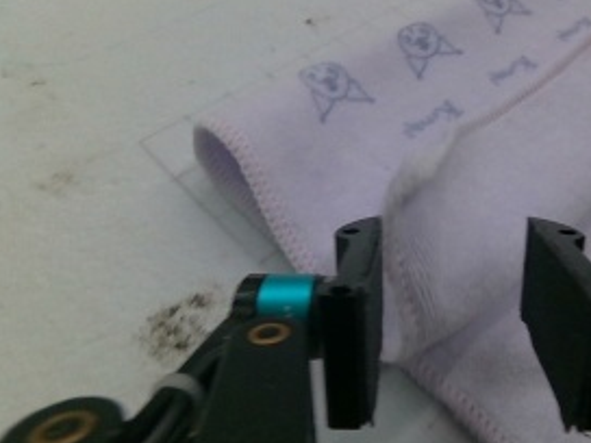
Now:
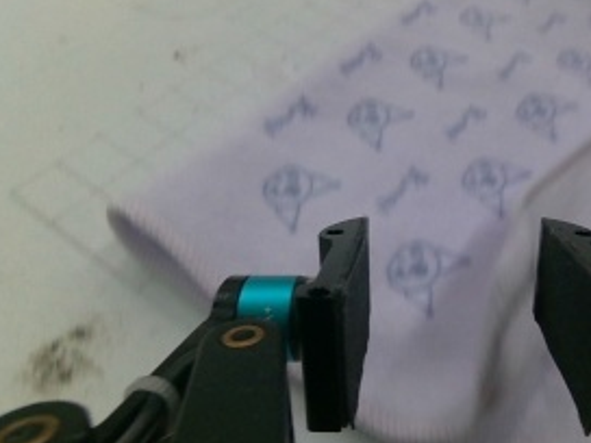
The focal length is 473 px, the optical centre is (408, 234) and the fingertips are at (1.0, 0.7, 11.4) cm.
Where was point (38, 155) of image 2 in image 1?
[167, 106]
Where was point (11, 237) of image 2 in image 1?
[137, 188]
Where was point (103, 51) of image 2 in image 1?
[236, 10]
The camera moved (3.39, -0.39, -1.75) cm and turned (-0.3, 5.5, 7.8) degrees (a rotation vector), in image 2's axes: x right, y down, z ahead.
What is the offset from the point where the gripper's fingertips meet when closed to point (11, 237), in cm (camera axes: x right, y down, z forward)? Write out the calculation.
Match in image 1: (137, 188)
Lens distortion: small
Without the rotation = (137, 188) rotated by (0.3, -5.5, -7.8) degrees = (69, 225)
Disparity in x = 69 - 11 = 58 px
Pixels from centre = 69 - 408 = -339 px
Depth = (focal length * move right - pixels from centre * move ahead) / disparity = (473 * 3.39 - (-339) * (-1.75)) / 58 = (1603.47 - 593.25) / 58 = 1010.22 / 58 = 17.4 cm
Right of the camera ≈ -14.8 cm
Down from the camera ≈ 0.1 cm
Offset = (right, down, depth) - fingertips = (-14.8, 0.1, 17.4) - (1.0, 0.7, 11.4) = (-15.8, -0.6, 6.0) cm
If I closed now, would that point be between the fingertips? no
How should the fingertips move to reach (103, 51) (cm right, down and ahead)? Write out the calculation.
Match in image 1: (236, 10)
Lens distortion: small
Without the rotation = (236, 10) rotated by (0.3, -5.5, -7.8) degrees = (151, 27)
Disparity in x = 151 - 103 = 48 px
Pixels from centre = 151 - 408 = -257 px
Depth = (focal length * move right - pixels from centre * move ahead) / disparity = (473 * 3.39 - (-257) * (-1.75)) / 48 = (1603.47 - 449.75) / 48 = 1153.72 / 48 = 24.0 cm
Right of the camera ≈ -15.7 cm
Down from the camera ≈ -9.4 cm
Offset = (right, down, depth) - fingertips = (-15.7, -9.4, 24.0) - (1.0, 0.7, 11.4) = (-16.7, -10.1, 12.6) cm
If I closed now, would that point be between the fingertips? no
